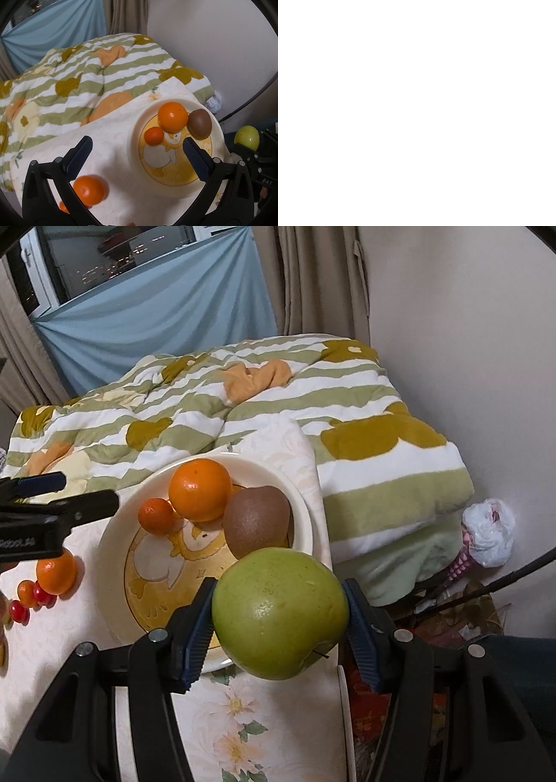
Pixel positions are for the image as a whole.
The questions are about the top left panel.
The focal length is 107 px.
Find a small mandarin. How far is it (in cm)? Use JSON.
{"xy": [154, 135], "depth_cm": 17.3}
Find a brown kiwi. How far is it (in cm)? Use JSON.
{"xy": [199, 125], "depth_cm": 17.8}
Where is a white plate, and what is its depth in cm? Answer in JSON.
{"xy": [135, 144], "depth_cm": 18.1}
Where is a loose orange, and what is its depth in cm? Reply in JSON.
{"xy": [88, 189], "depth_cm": 11.3}
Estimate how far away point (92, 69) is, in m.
0.51
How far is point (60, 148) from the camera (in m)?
0.18
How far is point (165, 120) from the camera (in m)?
0.18
